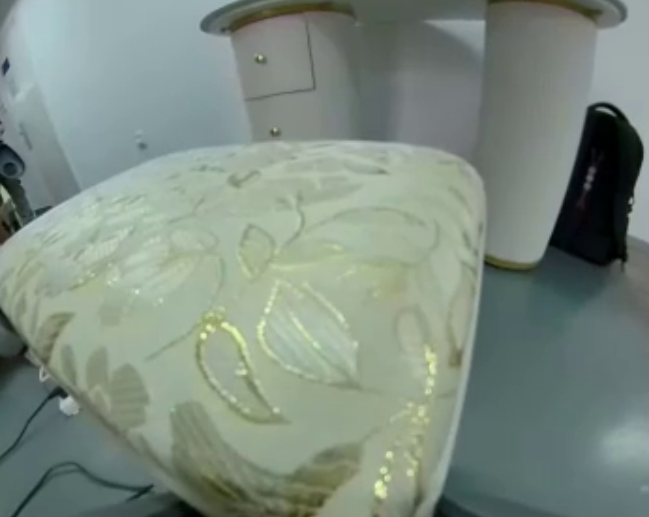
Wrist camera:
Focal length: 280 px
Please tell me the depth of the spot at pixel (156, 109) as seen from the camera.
1599 mm
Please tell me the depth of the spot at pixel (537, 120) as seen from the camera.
648 mm
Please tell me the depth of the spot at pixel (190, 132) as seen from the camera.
1599 mm
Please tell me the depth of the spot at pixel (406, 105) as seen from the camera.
1191 mm
